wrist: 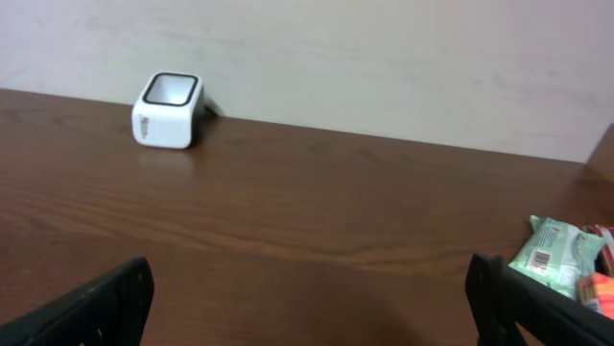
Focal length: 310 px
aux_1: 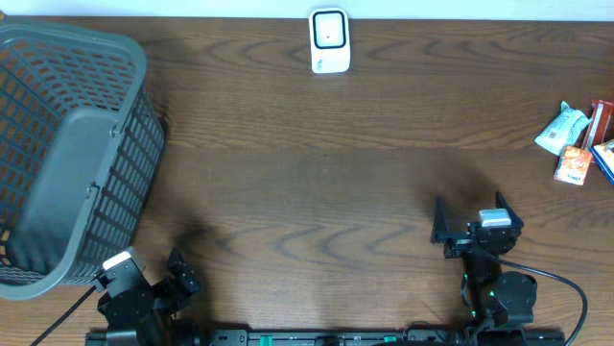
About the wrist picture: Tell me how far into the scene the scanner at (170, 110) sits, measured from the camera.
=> 44.6 centimeters.
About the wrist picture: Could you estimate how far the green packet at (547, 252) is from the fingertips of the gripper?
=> 36.1 centimeters.
